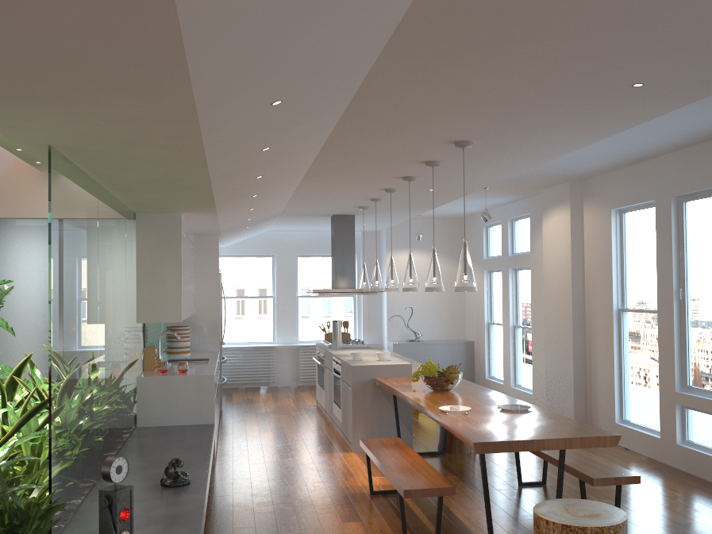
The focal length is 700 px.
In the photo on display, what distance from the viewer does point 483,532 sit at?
4474mm

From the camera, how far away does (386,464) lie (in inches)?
185

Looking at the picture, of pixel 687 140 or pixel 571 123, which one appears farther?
pixel 687 140

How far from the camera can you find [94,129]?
306 cm

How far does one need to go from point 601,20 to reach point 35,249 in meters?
5.76

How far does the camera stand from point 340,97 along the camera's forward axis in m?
3.44

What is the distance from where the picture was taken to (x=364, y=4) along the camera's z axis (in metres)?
2.24

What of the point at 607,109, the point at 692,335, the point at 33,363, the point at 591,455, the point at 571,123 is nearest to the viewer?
the point at 607,109

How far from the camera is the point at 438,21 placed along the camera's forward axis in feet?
8.38

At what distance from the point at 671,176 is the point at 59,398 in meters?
5.14

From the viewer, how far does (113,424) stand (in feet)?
16.6

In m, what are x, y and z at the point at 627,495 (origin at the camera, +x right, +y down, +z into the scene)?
(2.02, 1.70, 5.25)

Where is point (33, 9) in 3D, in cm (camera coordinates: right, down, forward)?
(-80, -64, 176)

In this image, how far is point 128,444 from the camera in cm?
546

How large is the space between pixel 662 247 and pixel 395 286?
2.40m

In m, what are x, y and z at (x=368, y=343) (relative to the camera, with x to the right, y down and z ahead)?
(0.21, 1.26, 11.53)

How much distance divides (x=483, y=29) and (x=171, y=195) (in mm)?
3143

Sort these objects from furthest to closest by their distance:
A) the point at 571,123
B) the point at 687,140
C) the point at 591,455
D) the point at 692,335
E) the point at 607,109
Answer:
the point at 692,335
the point at 687,140
the point at 591,455
the point at 571,123
the point at 607,109

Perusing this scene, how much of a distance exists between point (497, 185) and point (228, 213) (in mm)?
3044

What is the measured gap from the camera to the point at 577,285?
25.0 feet

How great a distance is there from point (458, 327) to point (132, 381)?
6.49 m

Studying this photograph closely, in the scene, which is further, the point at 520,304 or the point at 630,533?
the point at 520,304

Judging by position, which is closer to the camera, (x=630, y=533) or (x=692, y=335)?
(x=630, y=533)
